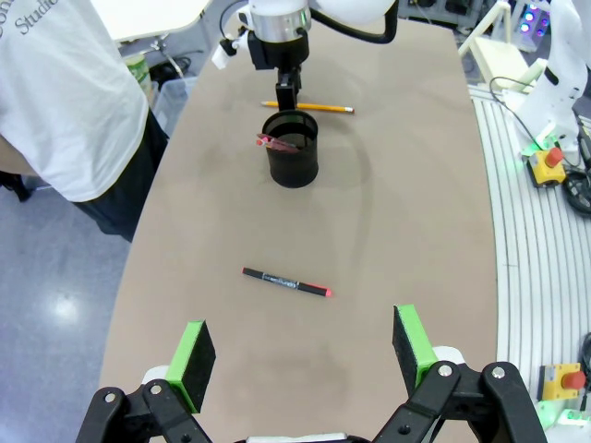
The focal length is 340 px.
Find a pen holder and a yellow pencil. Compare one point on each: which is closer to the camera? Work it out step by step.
Pen holder: pixel (292, 126), depth ≈ 51.0 cm
Yellow pencil: pixel (345, 110), depth ≈ 60.7 cm
Comparison: 51.0 < 60.7
Answer: pen holder
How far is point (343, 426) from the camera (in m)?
0.401
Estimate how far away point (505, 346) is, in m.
0.542
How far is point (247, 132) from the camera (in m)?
0.604
